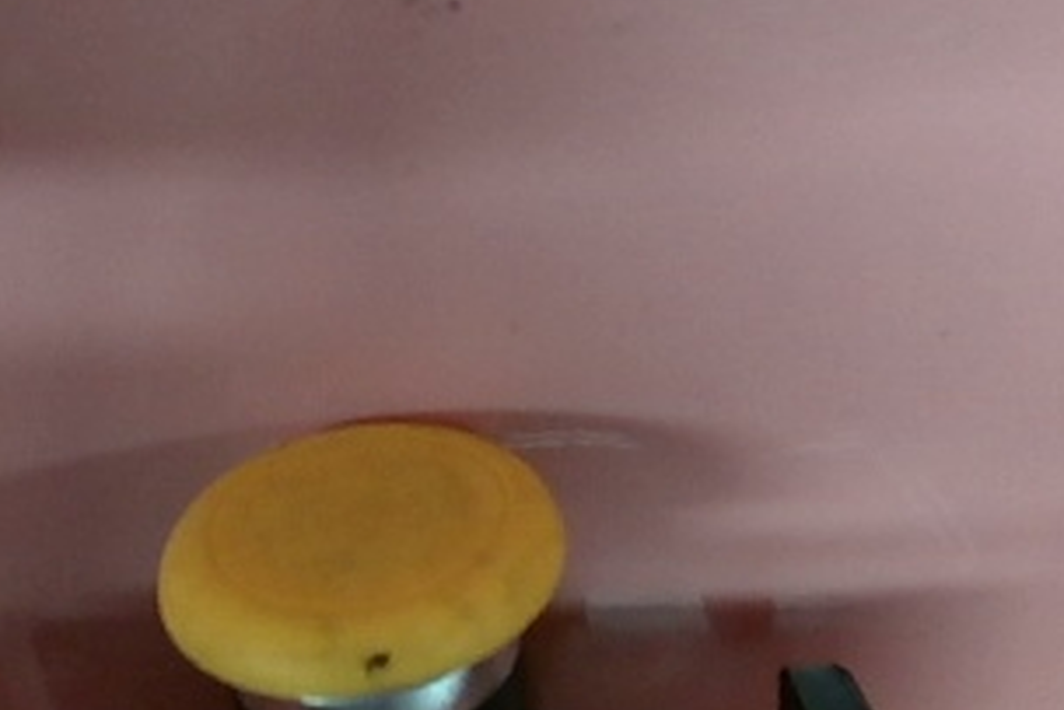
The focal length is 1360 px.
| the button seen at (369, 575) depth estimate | 0.128 meters |
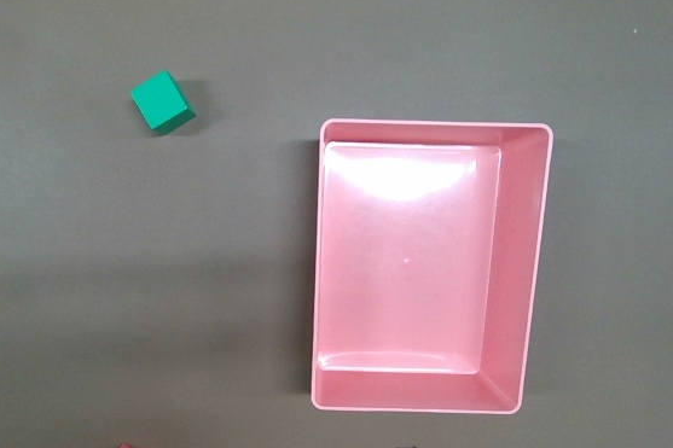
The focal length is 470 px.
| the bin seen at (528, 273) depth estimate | 0.510 meters |
